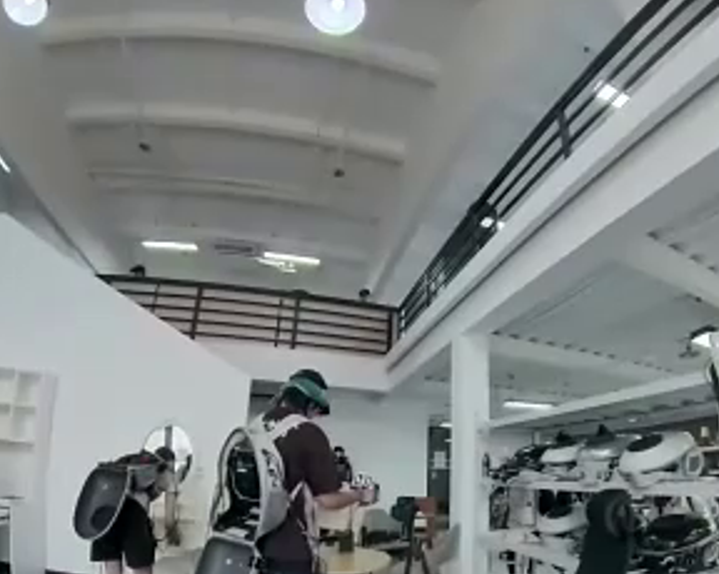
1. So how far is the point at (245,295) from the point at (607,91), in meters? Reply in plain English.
approx 4.74 m
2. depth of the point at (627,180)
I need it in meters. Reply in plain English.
Somewhere near 1.52 m.
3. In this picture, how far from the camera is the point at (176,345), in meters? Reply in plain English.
That's 3.45 m.
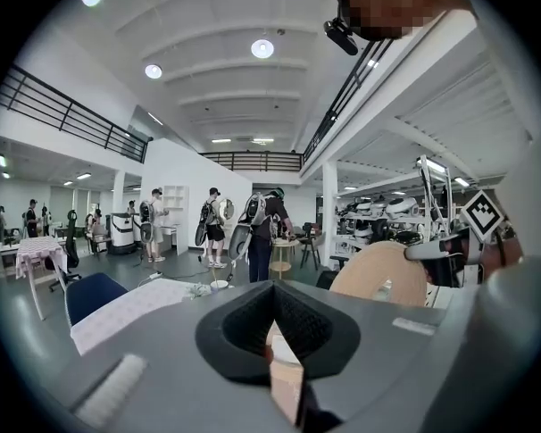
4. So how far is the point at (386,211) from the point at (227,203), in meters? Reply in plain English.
approx 3.40 m
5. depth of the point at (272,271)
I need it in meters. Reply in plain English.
Somewhere near 2.34 m.
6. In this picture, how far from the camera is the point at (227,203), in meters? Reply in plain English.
That's 3.54 m.
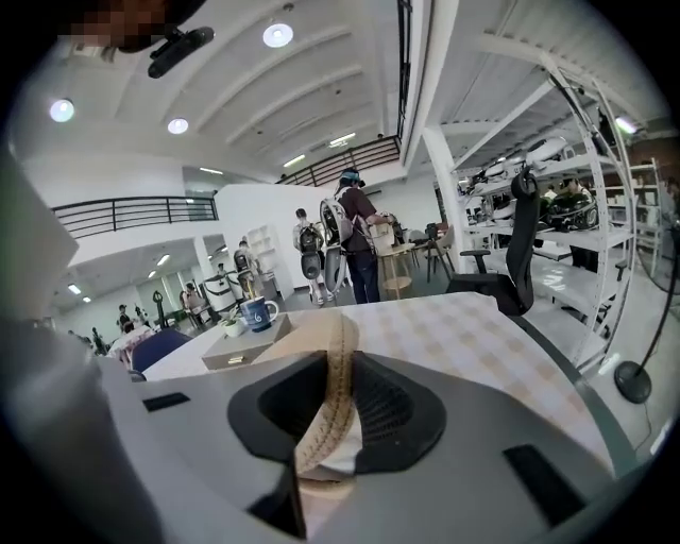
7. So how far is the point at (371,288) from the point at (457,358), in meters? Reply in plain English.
approx 1.32 m
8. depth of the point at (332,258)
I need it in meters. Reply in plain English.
Somewhere near 1.56 m.
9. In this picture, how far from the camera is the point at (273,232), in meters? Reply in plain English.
That's 3.69 m.
